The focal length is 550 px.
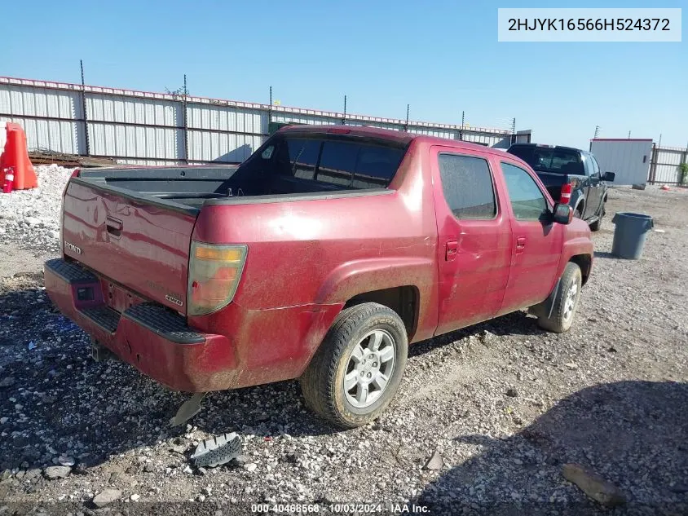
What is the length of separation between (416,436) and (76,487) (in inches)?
75.6

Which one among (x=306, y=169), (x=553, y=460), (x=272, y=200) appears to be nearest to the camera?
(x=272, y=200)

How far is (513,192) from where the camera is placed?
4.51 m

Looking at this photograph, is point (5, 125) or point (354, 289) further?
point (5, 125)

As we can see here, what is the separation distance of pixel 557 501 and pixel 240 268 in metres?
2.08

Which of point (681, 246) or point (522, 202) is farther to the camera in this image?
point (681, 246)

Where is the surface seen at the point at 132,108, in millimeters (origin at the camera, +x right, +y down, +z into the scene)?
(-7632, -5412, 19974)

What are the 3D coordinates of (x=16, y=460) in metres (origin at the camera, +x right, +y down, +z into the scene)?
(-1.72, 1.06, 2.91)

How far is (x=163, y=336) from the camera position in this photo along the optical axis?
2721mm

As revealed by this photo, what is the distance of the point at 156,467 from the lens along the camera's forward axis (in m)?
2.95

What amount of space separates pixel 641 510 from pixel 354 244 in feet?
6.83

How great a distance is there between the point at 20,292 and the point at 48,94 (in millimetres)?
15921

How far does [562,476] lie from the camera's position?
3173 millimetres

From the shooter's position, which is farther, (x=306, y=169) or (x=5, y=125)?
(x=5, y=125)

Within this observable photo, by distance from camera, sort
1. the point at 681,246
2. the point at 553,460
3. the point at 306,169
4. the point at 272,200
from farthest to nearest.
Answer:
the point at 681,246, the point at 306,169, the point at 553,460, the point at 272,200

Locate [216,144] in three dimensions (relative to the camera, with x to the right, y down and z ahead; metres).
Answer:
(-5.00, -4.44, 21.69)

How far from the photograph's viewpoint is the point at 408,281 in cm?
347

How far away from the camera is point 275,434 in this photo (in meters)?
3.32

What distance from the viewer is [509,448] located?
3425 millimetres

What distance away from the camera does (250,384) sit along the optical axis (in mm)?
2981

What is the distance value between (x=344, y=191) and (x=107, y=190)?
141 centimetres

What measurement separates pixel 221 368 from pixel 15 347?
2289 mm

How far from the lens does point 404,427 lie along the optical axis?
355cm
